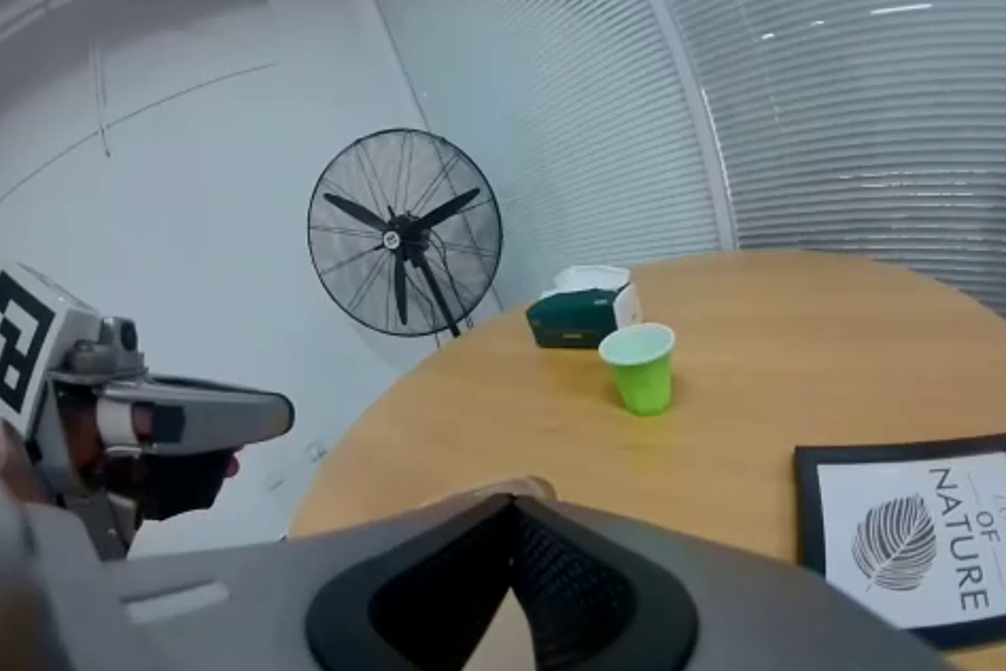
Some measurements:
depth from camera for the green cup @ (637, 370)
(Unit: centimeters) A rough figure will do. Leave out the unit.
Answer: 28
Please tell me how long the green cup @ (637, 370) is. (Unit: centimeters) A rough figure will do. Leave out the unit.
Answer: 10
